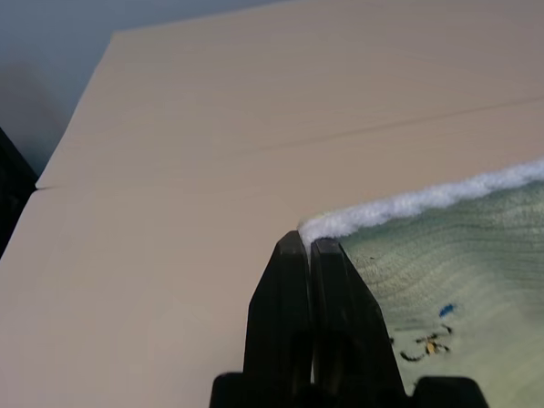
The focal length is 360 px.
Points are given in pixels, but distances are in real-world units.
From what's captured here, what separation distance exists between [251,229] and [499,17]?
0.630 metres

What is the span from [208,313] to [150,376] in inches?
2.48

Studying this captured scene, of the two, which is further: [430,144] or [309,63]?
[309,63]

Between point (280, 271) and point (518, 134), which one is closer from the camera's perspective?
point (280, 271)

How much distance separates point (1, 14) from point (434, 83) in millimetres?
1255

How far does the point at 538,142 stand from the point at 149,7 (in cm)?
101.4

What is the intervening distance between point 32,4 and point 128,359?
47.16 inches

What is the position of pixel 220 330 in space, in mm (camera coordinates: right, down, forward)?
(-42, 103, 291)

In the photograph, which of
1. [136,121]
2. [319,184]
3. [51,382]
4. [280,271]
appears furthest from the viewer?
[136,121]

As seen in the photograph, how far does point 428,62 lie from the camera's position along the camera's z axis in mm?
561

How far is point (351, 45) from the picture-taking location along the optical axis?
642 millimetres

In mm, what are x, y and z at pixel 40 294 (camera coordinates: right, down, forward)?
(-222, 87, 339)

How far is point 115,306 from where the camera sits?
319mm

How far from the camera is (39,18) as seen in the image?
1076 millimetres

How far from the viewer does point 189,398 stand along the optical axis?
25.6 centimetres

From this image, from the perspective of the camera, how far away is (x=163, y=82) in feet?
2.087

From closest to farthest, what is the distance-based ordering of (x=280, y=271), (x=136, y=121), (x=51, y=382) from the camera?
(x=280, y=271)
(x=51, y=382)
(x=136, y=121)

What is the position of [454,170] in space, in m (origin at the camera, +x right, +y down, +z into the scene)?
(0.195, -0.036, 0.385)

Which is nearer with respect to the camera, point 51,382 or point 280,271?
point 280,271

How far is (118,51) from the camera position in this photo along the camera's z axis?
0.785 metres

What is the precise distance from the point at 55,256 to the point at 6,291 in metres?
0.052

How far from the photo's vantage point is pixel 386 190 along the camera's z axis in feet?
1.237

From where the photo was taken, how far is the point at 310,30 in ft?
2.360
